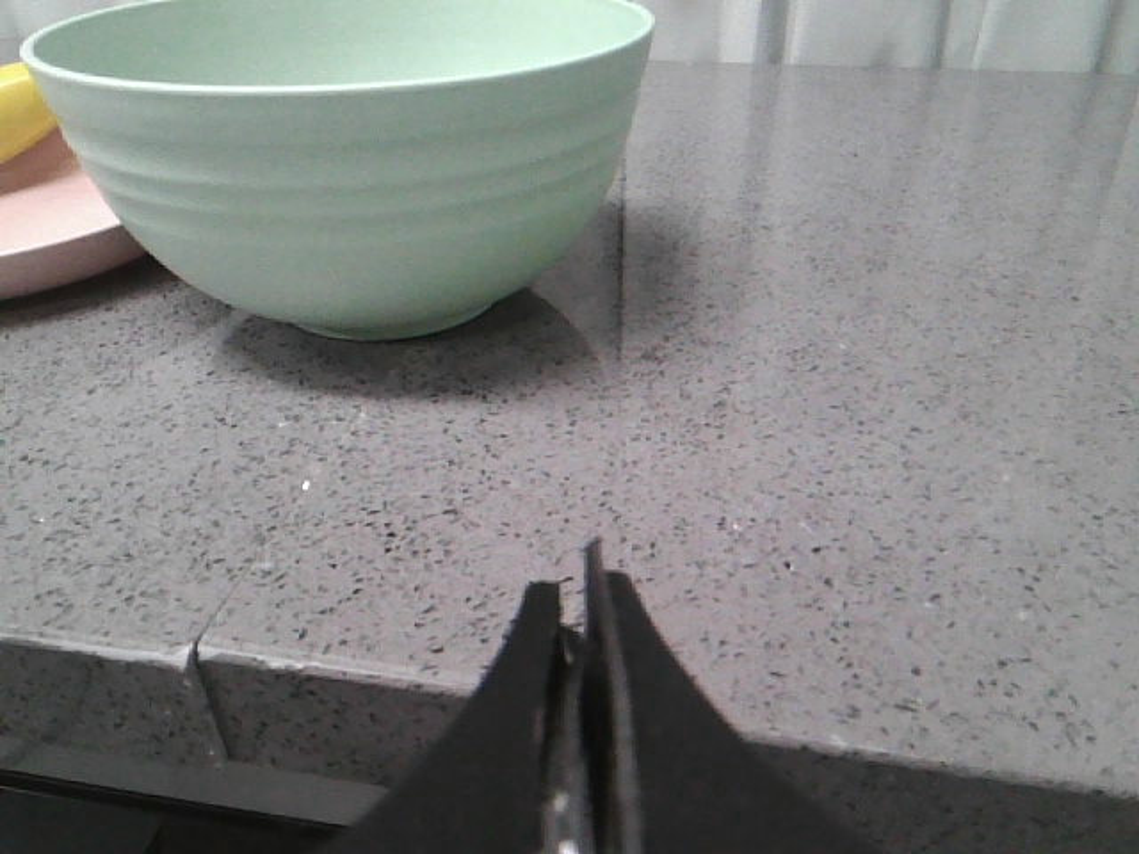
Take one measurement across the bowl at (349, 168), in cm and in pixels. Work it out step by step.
Real span: about 15.3 cm
Edges: (86, 169), (614, 169)
Span in the image = 614 - 86 = 528 px
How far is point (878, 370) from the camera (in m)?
0.29
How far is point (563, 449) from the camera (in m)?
0.25
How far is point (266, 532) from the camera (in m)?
0.22
